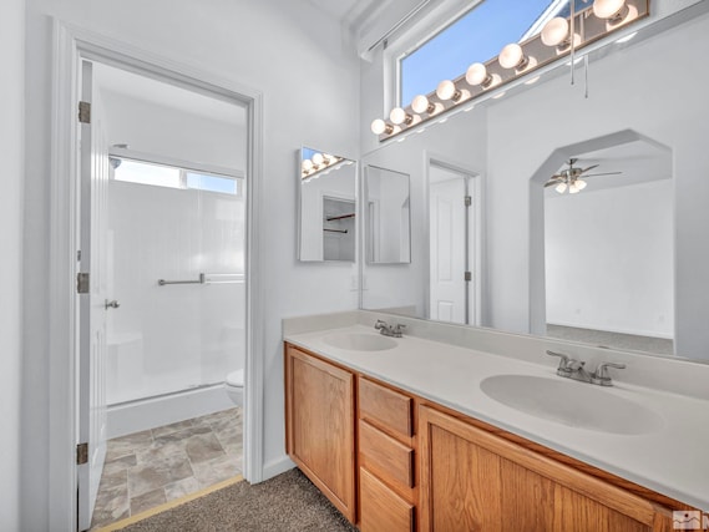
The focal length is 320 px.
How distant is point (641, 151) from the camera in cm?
107

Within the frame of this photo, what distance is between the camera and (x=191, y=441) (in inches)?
83.6

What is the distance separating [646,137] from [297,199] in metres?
1.52

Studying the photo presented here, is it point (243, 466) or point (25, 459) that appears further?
point (243, 466)

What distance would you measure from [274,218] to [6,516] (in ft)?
4.73

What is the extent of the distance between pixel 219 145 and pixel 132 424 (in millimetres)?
2341

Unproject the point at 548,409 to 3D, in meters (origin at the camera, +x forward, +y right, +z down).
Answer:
(1.11, 0.67, 0.49)

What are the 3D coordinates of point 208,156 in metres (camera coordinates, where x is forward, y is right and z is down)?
(2.83, -1.30, -0.98)

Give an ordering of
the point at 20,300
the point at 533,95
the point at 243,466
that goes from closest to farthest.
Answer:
1. the point at 20,300
2. the point at 533,95
3. the point at 243,466

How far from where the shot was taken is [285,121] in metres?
1.83

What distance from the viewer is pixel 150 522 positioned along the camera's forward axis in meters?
1.42

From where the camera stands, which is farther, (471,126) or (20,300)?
(471,126)

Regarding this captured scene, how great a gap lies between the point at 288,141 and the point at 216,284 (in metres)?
1.59

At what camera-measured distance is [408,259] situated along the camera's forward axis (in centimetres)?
193

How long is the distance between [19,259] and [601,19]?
2227mm

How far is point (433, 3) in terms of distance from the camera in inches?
67.6

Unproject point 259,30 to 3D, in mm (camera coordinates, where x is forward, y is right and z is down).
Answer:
(1732, -519, -1285)

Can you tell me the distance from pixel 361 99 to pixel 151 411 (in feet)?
8.87

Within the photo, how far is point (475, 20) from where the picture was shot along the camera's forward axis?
162 cm

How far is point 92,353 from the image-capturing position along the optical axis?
4.65 feet

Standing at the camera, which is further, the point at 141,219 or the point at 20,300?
the point at 141,219

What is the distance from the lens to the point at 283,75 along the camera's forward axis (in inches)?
71.8

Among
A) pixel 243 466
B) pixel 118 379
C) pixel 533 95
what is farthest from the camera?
pixel 118 379
